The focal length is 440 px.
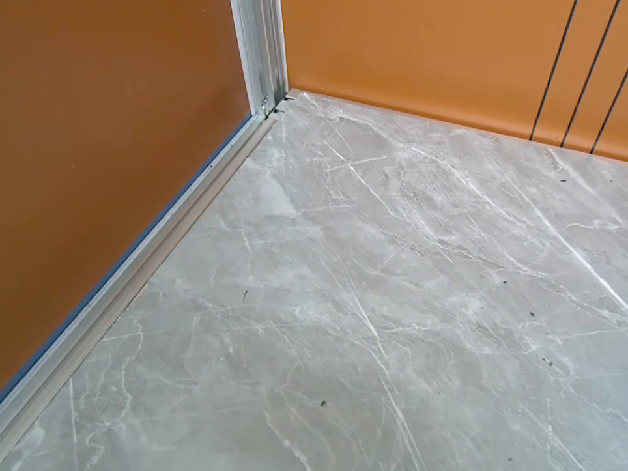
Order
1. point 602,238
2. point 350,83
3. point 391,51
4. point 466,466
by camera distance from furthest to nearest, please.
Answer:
point 350,83 → point 391,51 → point 602,238 → point 466,466

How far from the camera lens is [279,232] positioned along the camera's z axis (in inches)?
15.68

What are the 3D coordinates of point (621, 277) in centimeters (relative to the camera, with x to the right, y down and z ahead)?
(26.3, 3.4, 33.4)

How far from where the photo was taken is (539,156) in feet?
1.467

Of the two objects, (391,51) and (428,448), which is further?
(391,51)

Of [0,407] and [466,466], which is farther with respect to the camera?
[0,407]

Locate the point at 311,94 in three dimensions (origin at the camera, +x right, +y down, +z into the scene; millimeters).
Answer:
(2, -161, 552)

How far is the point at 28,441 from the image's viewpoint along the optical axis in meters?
0.296

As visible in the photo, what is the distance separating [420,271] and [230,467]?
191 mm

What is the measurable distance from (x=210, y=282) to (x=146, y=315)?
0.162 ft

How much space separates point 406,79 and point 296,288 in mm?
299

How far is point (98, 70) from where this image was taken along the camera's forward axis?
37.5cm

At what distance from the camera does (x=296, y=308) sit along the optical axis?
343 millimetres

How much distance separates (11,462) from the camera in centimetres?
28.9

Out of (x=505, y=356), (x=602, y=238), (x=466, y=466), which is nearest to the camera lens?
(x=466, y=466)

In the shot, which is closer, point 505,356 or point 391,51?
point 505,356

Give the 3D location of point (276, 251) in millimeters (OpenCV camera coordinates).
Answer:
(-29, 13, 384)

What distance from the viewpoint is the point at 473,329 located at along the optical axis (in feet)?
1.033

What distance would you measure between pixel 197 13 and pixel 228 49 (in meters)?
0.064

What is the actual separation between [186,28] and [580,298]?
428 millimetres

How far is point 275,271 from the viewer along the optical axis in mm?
368

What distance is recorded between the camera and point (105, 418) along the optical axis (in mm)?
300

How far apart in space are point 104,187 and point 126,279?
0.243 feet
